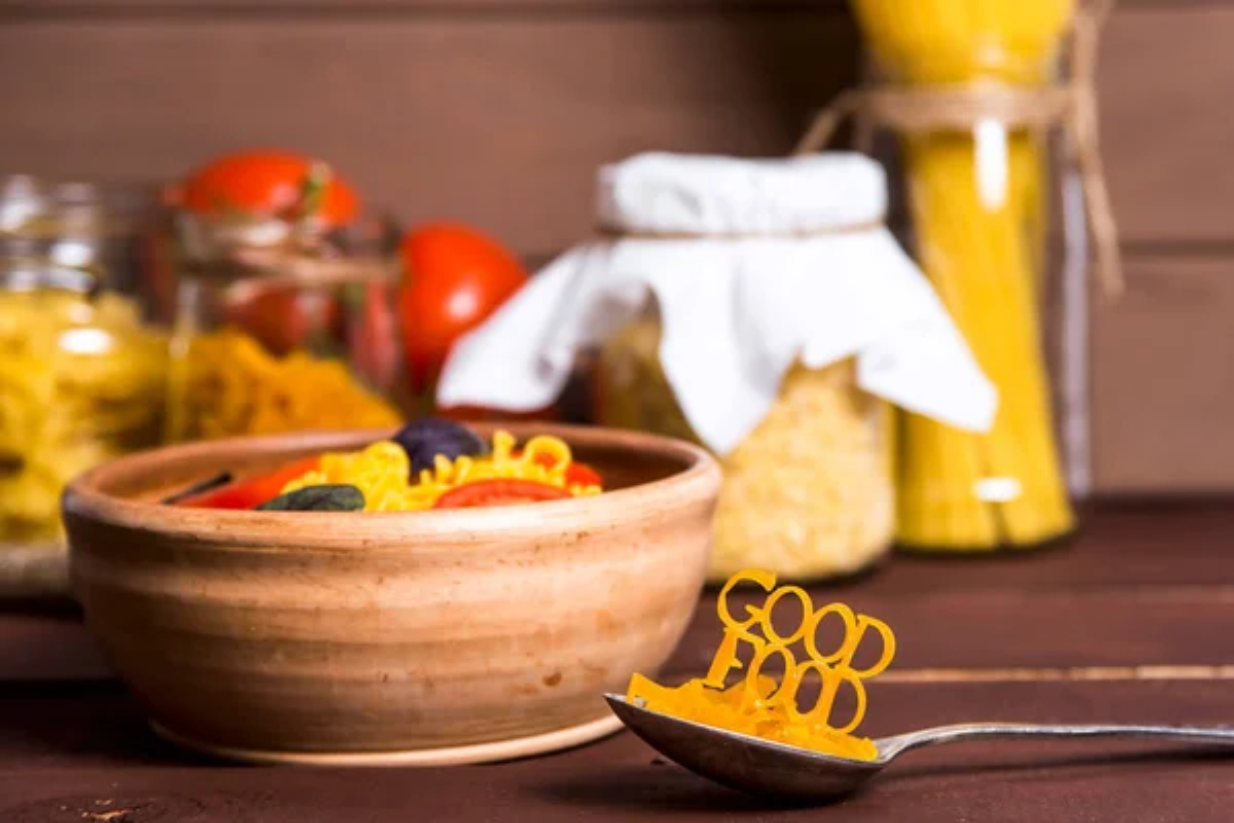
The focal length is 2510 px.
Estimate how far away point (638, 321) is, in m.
0.79
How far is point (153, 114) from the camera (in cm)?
96.8
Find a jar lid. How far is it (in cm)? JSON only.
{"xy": [741, 194], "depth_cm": 77.1}
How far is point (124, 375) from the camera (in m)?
0.80
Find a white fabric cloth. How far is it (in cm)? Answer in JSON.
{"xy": [735, 299], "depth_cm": 77.2}
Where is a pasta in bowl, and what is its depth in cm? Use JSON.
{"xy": [391, 593], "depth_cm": 59.9}
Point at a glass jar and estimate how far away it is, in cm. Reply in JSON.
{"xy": [776, 466], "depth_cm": 77.2}
